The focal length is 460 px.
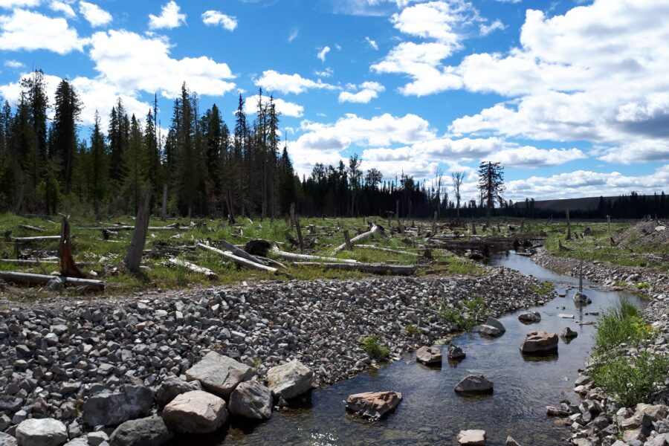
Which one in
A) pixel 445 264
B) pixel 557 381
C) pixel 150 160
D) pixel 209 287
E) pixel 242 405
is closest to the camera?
pixel 242 405

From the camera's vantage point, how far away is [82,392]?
730 centimetres

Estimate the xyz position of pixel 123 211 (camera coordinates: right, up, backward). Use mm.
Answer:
(-20291, 1105, -43844)

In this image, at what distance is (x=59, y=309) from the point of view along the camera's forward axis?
905 centimetres

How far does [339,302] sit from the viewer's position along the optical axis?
1314 centimetres

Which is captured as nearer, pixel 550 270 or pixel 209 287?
pixel 209 287

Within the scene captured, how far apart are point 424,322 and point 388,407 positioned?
584 centimetres

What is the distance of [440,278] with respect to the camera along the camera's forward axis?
18781 mm

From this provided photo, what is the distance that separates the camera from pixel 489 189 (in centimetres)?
6831

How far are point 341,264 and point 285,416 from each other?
34.5 ft

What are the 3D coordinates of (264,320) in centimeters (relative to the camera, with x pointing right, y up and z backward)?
(-167, -233, -1095)

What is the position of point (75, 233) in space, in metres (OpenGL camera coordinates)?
(-11.44, -0.48, -20.17)

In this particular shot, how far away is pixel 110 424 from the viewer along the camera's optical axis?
6.96 meters

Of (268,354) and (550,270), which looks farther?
(550,270)

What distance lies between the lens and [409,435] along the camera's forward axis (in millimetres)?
7250

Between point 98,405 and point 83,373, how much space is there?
88cm

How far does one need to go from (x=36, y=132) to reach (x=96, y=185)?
810 cm

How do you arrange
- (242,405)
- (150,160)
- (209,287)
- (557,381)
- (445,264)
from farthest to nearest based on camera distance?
(150,160) > (445,264) > (209,287) > (557,381) > (242,405)

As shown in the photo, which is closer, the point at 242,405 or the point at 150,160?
the point at 242,405

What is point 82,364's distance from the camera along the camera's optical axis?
773 cm

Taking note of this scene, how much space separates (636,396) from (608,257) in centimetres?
2432

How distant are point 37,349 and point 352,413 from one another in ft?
17.9

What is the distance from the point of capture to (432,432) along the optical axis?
7367 millimetres
